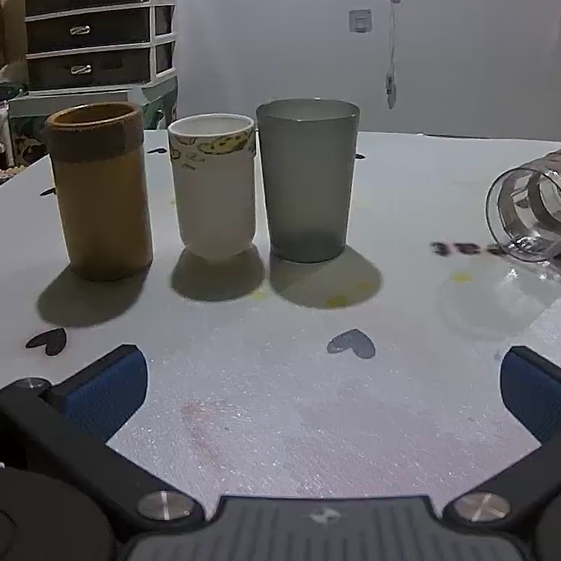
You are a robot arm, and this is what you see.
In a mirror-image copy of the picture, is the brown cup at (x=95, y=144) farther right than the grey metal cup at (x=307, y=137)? yes
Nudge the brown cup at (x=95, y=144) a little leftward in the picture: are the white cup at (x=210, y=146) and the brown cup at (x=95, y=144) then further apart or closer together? further apart
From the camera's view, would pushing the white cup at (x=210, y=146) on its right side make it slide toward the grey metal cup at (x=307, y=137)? no
